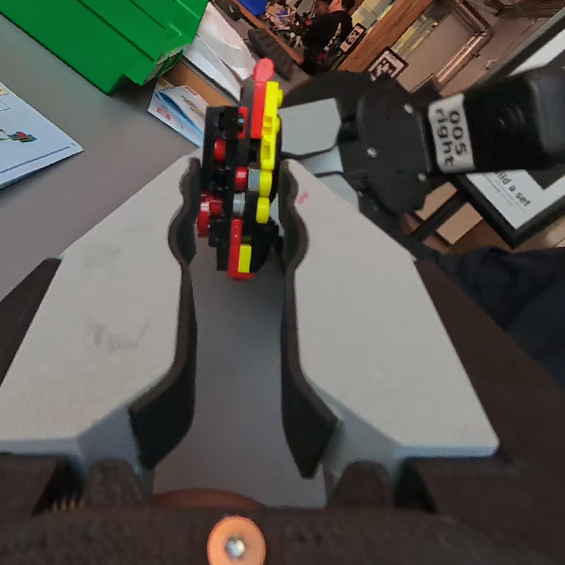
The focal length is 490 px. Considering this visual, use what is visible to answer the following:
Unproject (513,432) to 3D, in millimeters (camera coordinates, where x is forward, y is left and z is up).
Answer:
(71, -30, -19)

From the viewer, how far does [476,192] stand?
80.2 cm

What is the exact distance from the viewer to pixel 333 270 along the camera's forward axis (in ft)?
0.306

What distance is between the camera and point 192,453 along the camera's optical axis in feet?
0.672

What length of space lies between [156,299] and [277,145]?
0.240ft

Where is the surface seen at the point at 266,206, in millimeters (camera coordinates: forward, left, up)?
(137, 5, 23)

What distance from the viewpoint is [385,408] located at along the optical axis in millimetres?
73

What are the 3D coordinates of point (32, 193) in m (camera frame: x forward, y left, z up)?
(0.236, 0.128, 0.046)

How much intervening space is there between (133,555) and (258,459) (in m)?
0.185

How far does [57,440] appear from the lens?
6.5 cm

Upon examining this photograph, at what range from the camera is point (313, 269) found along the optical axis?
9.3 cm

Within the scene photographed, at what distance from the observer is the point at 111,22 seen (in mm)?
350

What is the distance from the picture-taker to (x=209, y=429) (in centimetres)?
22.0

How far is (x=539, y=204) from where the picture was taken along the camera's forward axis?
2.607 feet
